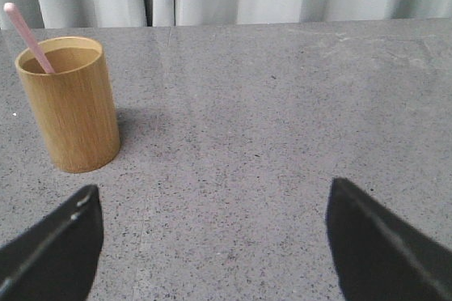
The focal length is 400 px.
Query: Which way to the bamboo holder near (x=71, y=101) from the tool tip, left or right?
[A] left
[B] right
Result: A
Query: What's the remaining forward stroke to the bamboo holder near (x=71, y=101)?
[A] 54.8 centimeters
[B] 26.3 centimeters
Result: B
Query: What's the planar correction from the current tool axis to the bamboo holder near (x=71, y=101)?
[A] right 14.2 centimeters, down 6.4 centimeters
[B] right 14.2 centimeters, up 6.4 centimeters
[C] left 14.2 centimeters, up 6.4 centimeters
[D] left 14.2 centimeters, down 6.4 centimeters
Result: D
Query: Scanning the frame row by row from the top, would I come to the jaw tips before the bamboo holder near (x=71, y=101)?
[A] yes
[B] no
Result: B
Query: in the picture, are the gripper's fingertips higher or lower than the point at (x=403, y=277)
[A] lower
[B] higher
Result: B
